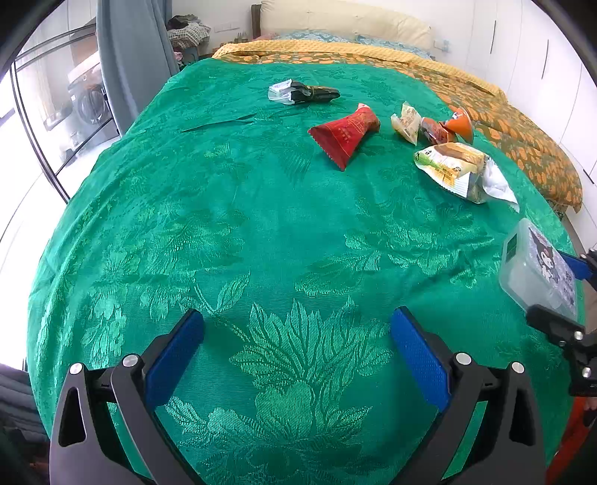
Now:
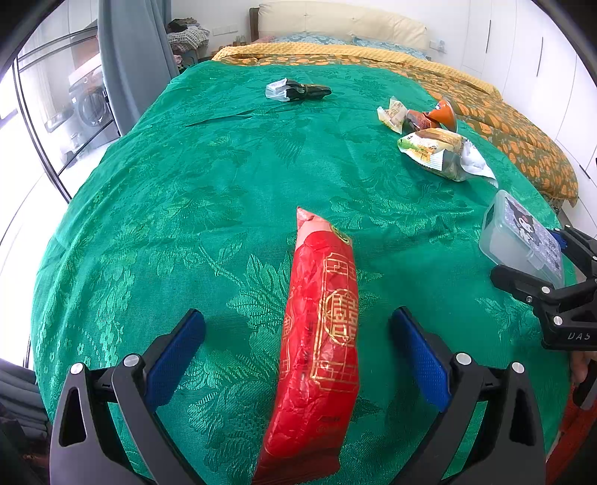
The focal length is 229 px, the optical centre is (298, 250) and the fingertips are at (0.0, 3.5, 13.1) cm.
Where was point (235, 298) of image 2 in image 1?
[239, 354]
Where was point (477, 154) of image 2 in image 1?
[499, 174]
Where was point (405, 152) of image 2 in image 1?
[423, 169]
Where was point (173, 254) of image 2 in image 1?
[167, 296]
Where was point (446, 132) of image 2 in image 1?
[468, 149]
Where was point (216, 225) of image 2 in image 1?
[213, 261]
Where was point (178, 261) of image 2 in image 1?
[172, 305]
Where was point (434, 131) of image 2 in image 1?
[455, 147]
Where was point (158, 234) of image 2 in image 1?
[149, 268]
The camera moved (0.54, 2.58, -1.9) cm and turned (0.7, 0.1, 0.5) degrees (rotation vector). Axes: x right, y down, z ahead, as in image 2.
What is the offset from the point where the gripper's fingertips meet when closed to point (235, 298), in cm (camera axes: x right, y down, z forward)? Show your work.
Match in image 1: (239, 354)
Lens distortion: too large to triangulate
Estimated depth ≈ 11.7 cm
Right of the camera ≈ -3.3 cm
Down from the camera ≈ 2.6 cm
From the fingertips = (right, down, depth) − fingertips = (-3.3, 2.6, 11.7) − (0.0, 3.5, 13.1) = (-3.3, -0.9, -1.4) cm
Is that point where the fingertips would close? maybe
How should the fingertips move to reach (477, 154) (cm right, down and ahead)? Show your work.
Match in image 1: (499, 174)
Lens distortion: too large to triangulate
Estimated depth ≈ 15.7 cm
Right of the camera ≈ 17.5 cm
Down from the camera ≈ -9.3 cm
From the fingertips = (right, down, depth) − fingertips = (17.5, -9.3, 15.7) − (0.0, 3.5, 13.1) = (17.5, -12.8, 2.6) cm
Is that point where the fingertips would close? no
